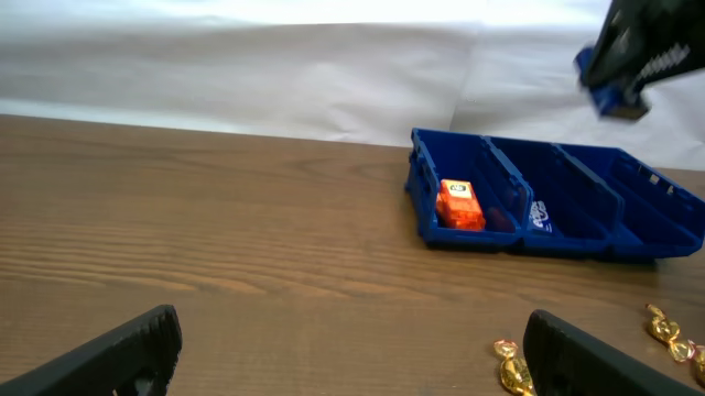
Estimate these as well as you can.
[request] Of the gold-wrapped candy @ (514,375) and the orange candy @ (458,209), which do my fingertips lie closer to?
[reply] The gold-wrapped candy
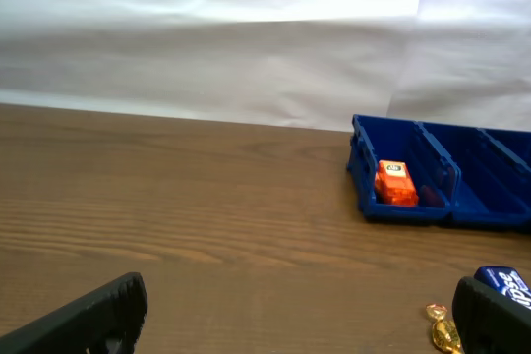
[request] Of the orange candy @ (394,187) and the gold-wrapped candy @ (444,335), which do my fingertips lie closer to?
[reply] The gold-wrapped candy
